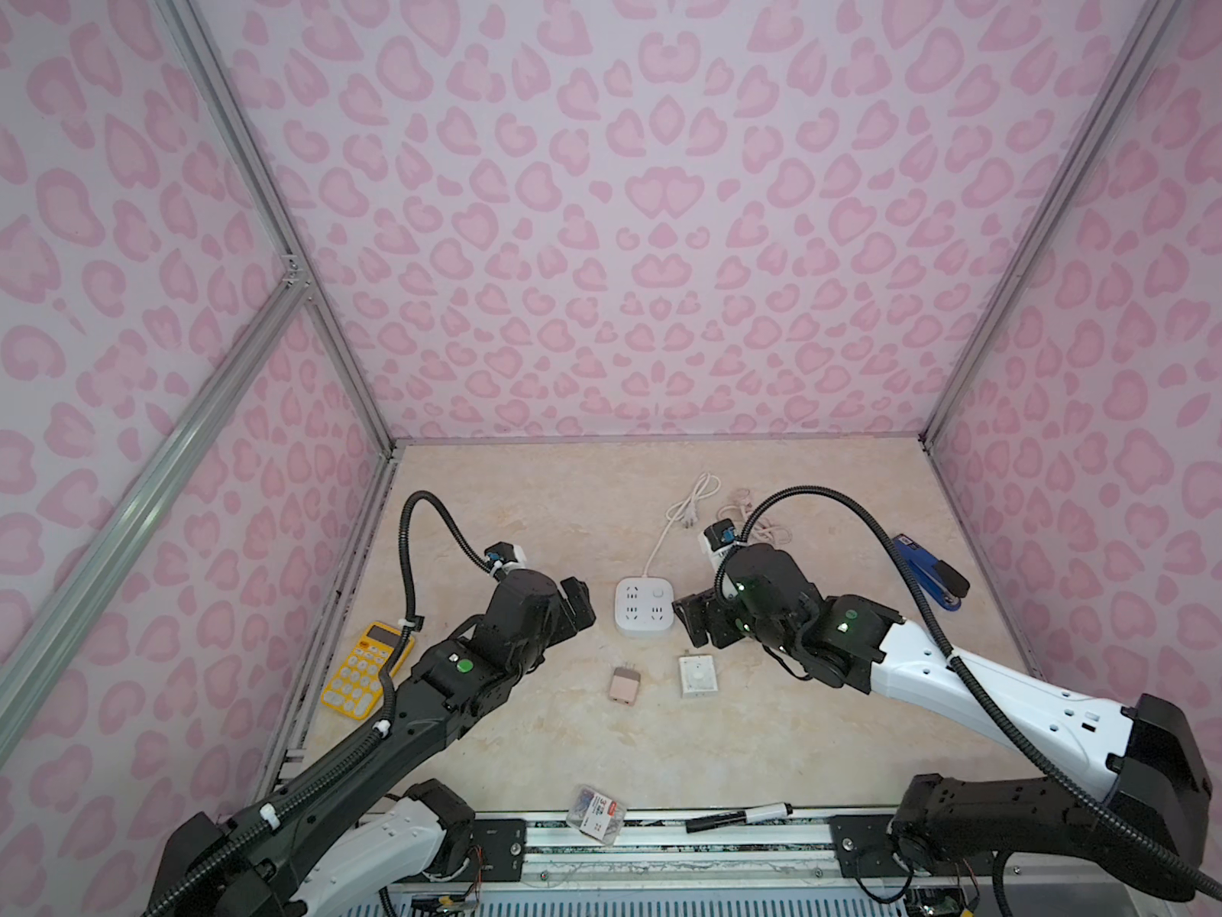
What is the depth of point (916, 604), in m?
0.544
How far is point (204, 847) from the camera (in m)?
0.405
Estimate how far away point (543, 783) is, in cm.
80.8
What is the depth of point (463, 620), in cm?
61.4
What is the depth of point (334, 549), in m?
1.093
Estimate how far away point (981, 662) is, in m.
0.491
